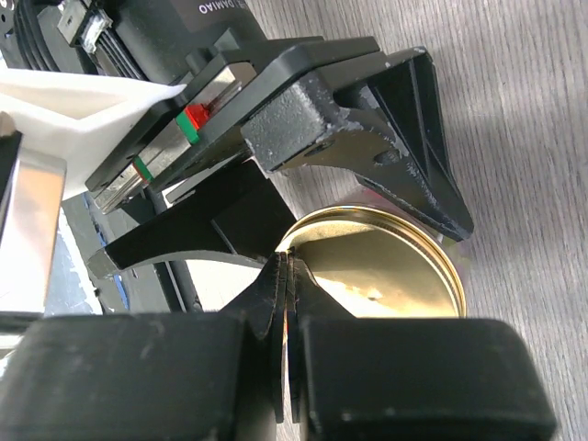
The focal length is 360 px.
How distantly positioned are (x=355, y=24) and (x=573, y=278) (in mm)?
158

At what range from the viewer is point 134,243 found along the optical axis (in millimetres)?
138

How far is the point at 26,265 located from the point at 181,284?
0.889 feet

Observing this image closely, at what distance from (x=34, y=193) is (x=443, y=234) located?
0.140 metres

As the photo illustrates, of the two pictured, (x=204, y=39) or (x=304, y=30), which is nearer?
(x=204, y=39)

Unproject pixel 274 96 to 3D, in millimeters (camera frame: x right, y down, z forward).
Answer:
(-4, -24, 70)

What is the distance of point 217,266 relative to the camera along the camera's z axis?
0.277 m

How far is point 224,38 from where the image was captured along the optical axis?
0.086 m

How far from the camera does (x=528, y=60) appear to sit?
148 millimetres

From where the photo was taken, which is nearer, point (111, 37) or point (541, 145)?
point (111, 37)

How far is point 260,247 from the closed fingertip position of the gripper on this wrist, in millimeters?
32

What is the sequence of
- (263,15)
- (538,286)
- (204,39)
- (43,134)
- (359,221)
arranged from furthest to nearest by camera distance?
1. (263,15)
2. (538,286)
3. (359,221)
4. (204,39)
5. (43,134)

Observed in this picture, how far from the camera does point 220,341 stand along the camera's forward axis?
35 mm

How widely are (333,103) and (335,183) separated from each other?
14.1 centimetres

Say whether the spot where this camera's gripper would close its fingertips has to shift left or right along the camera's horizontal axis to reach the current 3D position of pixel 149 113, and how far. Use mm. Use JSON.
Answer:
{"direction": "left", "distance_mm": 32}

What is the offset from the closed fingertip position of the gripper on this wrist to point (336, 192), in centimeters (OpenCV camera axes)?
(2.7, -3.4, 5.9)

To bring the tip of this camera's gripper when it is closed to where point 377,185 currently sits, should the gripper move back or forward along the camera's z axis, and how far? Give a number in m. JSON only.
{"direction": "back", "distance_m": 0.030}

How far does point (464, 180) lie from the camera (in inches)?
6.84

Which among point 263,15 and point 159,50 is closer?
point 159,50

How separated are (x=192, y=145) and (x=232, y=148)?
0.075 feet

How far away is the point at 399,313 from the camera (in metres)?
0.138

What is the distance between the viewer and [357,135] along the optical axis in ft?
0.261

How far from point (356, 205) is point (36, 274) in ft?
0.342

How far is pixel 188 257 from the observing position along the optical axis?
16.1 cm

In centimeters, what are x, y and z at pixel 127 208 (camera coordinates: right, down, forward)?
(-14.3, -1.0, 30.5)

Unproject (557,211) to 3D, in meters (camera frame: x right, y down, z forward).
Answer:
(0.116, -0.004, 0.158)

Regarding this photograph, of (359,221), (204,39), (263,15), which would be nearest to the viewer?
(204,39)
